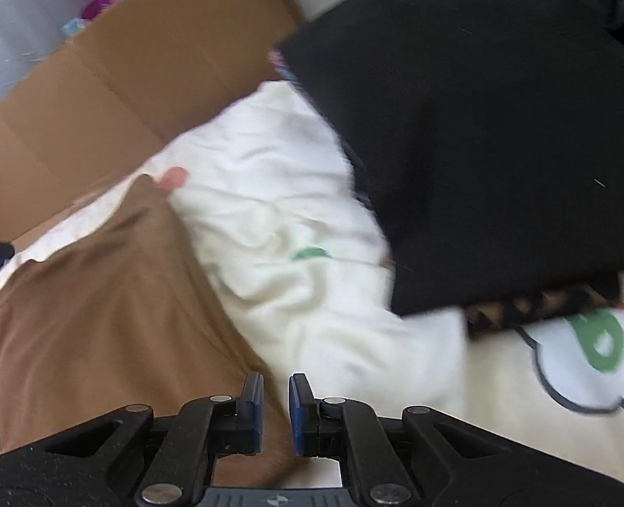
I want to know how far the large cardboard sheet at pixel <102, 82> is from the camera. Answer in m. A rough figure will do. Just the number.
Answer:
0.40
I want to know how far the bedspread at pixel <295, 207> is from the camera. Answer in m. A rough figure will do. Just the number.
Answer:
0.30
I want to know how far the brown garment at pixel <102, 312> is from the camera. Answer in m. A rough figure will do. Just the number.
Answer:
0.29
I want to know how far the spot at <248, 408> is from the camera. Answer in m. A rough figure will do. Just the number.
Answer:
0.09
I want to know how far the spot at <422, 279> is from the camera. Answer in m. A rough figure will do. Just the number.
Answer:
0.19
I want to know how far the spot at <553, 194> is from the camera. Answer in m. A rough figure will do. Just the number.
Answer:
0.16
